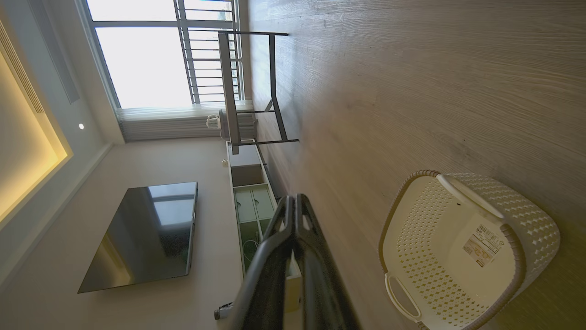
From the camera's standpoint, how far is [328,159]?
1.13 m

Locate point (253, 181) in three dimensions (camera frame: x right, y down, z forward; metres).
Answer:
(-0.416, 0.190, 2.451)

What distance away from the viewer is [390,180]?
70.1cm

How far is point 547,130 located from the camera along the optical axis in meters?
0.33

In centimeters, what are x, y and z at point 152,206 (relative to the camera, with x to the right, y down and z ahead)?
(-133.4, 40.6, 216.0)

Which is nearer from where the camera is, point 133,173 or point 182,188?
point 182,188

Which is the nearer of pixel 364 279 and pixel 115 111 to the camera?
pixel 364 279

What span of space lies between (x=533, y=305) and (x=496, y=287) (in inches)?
2.24

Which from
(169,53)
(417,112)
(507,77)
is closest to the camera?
(507,77)

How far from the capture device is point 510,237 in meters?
0.27

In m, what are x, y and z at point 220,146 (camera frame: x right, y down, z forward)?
(-1.099, -0.271, 3.494)

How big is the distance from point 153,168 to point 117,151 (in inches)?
33.53

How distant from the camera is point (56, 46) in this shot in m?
2.56

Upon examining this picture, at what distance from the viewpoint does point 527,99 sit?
351 millimetres

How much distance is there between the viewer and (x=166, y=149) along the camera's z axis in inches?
132.03

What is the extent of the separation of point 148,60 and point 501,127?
13.370 ft

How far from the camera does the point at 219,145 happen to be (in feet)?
11.56

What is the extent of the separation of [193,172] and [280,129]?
1761mm

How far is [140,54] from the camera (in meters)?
3.21

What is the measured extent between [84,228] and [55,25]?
2.54 metres

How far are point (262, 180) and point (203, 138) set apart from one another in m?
1.79

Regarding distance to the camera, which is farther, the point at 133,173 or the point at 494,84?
the point at 133,173

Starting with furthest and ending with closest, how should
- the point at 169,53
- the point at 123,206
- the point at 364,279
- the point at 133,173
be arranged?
1. the point at 169,53
2. the point at 133,173
3. the point at 123,206
4. the point at 364,279
